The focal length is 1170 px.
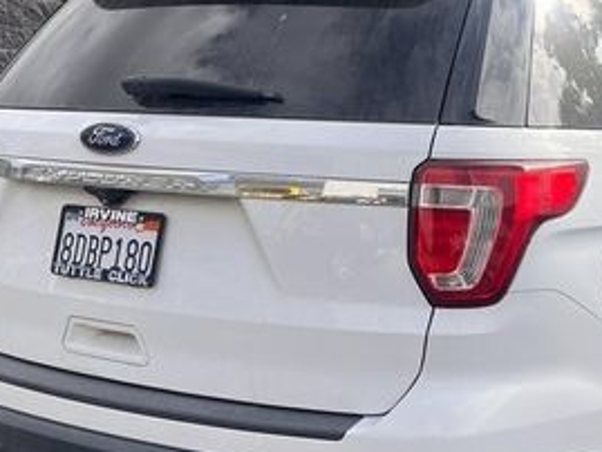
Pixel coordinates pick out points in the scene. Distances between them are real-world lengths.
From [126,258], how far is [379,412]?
2.45ft

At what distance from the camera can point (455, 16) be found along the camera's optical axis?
8.79 ft

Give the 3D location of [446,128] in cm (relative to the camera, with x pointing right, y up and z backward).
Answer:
(32, 21, -252)

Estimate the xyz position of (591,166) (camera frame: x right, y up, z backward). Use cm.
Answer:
(68, 14, -270)

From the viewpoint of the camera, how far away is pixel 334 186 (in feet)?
8.37

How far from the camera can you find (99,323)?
9.54 ft

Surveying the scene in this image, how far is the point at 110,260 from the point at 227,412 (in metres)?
0.49

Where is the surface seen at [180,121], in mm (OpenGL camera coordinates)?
(-279, 244, -2801)

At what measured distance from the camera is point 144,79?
2.95 meters

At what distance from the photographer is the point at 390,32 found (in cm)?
271

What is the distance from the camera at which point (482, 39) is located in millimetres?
2640

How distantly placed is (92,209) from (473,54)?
1.01 meters

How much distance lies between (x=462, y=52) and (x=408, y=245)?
1.55 feet

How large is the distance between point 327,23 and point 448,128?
18.1 inches

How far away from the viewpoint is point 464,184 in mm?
2478

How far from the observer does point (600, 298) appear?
105 inches

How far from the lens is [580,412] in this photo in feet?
8.65

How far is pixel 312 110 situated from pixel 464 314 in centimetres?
59
